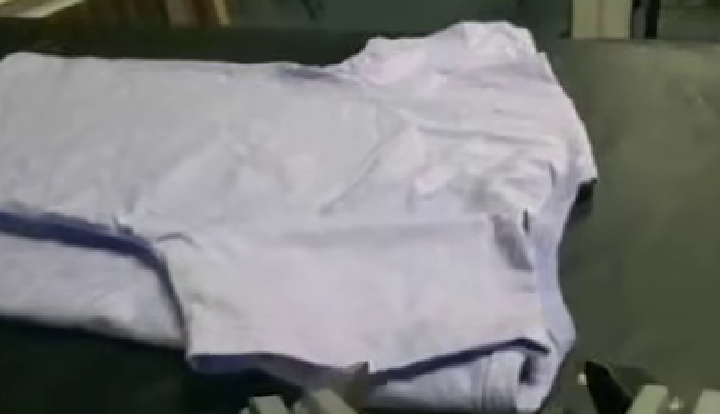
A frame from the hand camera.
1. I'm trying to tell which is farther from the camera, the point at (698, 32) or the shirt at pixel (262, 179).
The point at (698, 32)
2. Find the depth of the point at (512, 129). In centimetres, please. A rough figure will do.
Approximately 40 centimeters
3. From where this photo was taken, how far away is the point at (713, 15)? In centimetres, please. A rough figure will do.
Approximately 273 centimeters
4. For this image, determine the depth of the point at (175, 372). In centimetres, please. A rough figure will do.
Approximately 28 centimeters
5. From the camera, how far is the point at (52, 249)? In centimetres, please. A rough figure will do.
Approximately 35 centimeters
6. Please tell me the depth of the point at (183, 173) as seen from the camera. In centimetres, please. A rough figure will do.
Approximately 41 centimeters
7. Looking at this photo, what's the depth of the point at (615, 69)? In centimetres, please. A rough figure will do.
Approximately 48 centimeters
